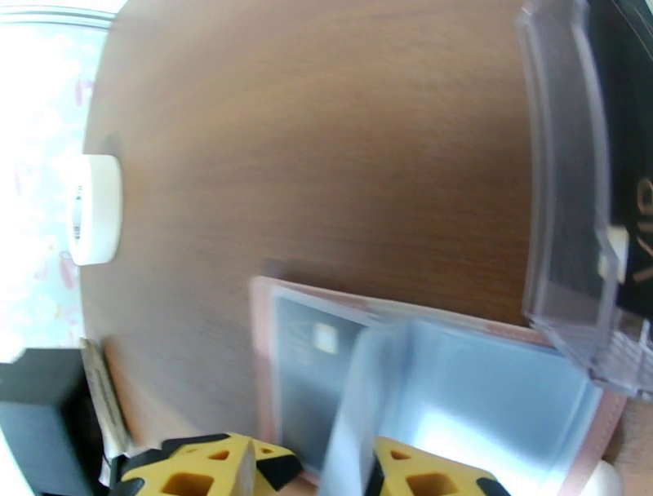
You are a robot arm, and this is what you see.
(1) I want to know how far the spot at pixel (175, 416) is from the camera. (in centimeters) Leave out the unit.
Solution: 25.5
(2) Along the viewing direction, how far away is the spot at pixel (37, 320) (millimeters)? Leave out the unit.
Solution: 415
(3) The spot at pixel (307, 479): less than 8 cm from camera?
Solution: nope
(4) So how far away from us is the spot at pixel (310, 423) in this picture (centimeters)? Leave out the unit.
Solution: 15.6
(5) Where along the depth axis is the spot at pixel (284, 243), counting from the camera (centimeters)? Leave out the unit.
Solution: 15.5
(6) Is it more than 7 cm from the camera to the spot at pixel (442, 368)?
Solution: yep
